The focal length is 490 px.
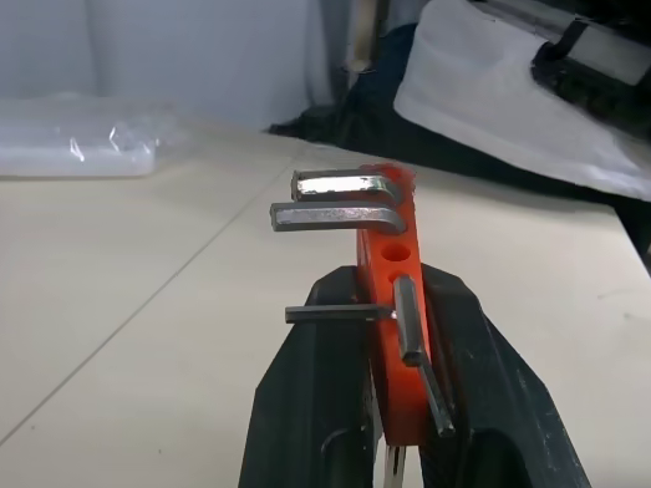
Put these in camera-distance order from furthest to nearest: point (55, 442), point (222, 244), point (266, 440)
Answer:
point (222, 244), point (55, 442), point (266, 440)

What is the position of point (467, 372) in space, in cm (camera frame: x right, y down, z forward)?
(1.9, 1.7, 6.4)

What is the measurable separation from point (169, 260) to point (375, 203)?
1.103 ft

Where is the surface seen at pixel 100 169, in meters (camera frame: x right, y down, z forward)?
(-0.227, -0.075, 0.497)

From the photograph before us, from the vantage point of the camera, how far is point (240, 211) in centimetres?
47.4

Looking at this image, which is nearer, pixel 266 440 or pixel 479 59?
pixel 266 440

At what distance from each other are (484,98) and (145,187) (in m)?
0.40

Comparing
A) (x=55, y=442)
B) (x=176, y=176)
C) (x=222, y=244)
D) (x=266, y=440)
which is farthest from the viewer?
(x=176, y=176)

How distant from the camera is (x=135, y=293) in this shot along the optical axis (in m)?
0.34

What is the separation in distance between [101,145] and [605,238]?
1.781 feet

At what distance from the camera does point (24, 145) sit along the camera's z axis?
475mm

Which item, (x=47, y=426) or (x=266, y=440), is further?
(x=47, y=426)

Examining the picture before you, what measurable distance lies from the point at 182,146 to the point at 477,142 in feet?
1.20

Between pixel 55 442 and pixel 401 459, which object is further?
pixel 55 442

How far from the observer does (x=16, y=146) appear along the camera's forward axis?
0.47 m

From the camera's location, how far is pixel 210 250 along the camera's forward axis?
40.6 centimetres

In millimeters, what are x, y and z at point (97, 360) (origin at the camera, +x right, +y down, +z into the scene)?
(-132, 68, 286)

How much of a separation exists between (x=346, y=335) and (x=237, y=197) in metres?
0.44

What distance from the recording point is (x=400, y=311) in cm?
7.0

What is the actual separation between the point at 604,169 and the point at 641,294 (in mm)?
184

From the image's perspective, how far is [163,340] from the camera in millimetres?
307

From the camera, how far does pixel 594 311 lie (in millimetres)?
395

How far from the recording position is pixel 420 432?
67 millimetres
